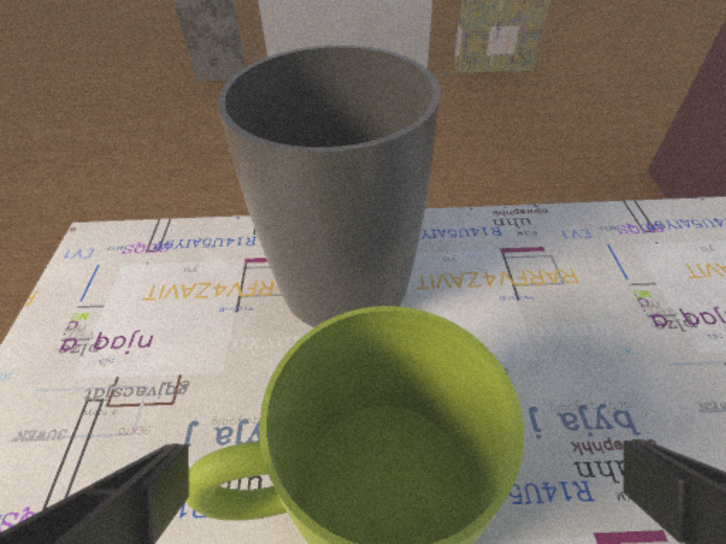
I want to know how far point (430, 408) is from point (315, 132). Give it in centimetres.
14 cm.
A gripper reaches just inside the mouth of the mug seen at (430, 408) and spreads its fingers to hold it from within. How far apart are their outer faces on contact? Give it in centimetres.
7 cm.
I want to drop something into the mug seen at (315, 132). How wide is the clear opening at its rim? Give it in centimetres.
8 cm.
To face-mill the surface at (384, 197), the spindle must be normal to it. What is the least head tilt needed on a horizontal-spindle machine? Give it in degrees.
1 degree.
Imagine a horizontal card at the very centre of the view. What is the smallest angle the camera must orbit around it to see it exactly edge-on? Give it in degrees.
48 degrees.
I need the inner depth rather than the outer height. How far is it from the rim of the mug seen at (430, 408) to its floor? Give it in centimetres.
7 cm.
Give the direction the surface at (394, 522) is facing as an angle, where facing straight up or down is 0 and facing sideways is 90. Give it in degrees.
0 degrees.
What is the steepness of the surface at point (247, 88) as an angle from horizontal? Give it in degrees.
90 degrees.
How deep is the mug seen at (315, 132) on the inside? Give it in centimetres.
11 cm.
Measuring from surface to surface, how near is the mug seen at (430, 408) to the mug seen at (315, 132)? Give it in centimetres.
3 cm.
